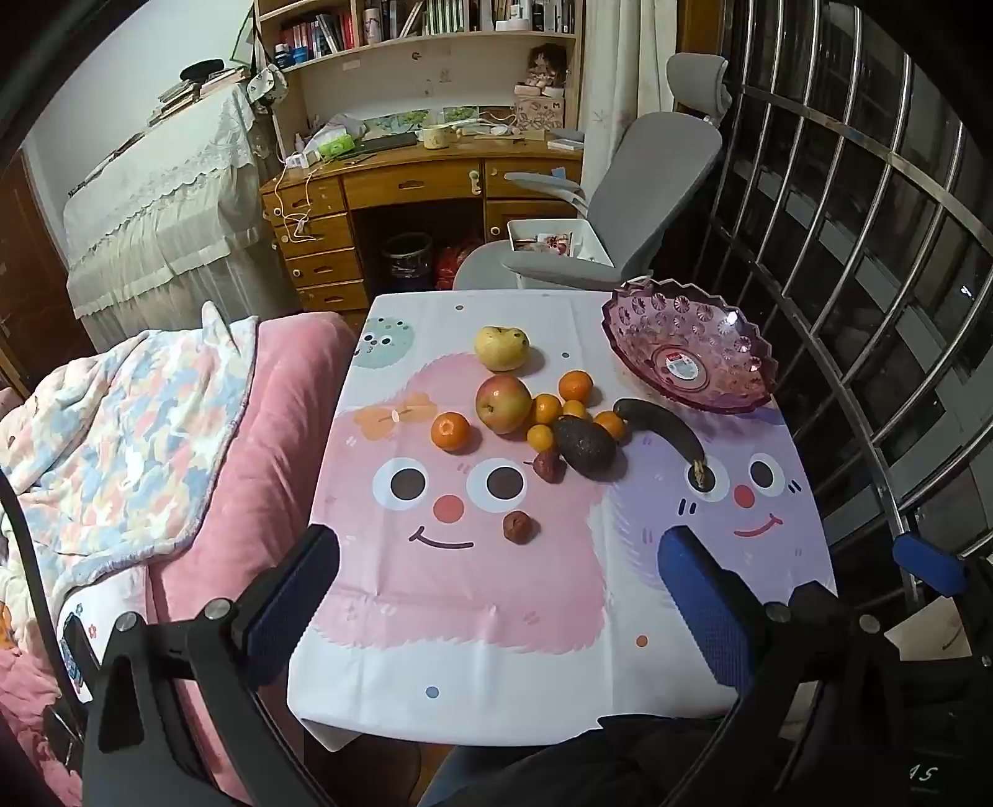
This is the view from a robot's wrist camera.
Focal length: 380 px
Query: Compared with the blackened banana, which side is the red apple on in the image, left or right?
Result: left
Query: left or right: which way does the yellow pear go to reach the blackened banana?
Result: right
Query: Is the dark avocado less broad than 0.1m? Reply YES or NO.
Result: YES
Query: Is the red apple too wide to fit in a gripper that opens to 0.04m? Reply YES or NO.
Result: YES
